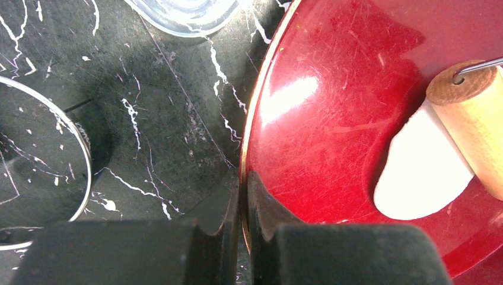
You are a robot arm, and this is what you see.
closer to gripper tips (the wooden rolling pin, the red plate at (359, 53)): the red plate
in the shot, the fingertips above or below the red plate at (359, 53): below
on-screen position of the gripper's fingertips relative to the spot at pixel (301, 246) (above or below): above
